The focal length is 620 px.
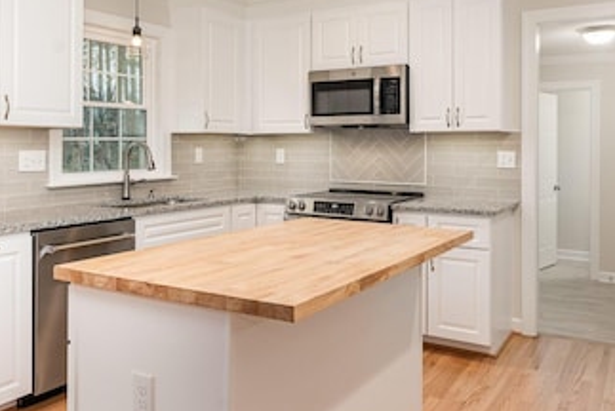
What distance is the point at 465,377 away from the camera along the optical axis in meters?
3.53

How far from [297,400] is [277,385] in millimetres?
142

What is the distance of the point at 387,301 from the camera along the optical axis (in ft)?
8.33

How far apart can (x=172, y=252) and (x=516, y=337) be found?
2903 mm

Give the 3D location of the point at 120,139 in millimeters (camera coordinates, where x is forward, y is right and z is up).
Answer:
(4306, -1297, 466)

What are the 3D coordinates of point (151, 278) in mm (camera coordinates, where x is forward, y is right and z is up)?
(1699, -418, -191)

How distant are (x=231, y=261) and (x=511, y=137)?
108 inches

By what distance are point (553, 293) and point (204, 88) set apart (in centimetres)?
346

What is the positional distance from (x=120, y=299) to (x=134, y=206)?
2.06 metres

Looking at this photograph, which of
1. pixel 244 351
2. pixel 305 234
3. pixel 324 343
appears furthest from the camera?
pixel 305 234

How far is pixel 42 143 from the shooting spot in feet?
12.0

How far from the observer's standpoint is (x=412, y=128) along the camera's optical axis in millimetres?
4167

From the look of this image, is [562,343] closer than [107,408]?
No

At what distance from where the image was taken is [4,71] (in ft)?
10.3

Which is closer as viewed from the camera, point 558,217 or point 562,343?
point 562,343

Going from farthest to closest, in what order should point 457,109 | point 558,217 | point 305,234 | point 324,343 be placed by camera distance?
point 558,217 > point 457,109 > point 305,234 > point 324,343

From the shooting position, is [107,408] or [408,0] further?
[408,0]

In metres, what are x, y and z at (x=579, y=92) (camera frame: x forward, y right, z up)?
(6.21, 2.78, 1.16)

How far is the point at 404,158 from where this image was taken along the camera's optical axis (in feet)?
14.8

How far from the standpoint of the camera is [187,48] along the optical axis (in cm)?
447

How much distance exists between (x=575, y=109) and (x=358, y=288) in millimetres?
5380

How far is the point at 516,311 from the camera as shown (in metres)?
4.26

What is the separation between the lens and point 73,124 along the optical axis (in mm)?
3532
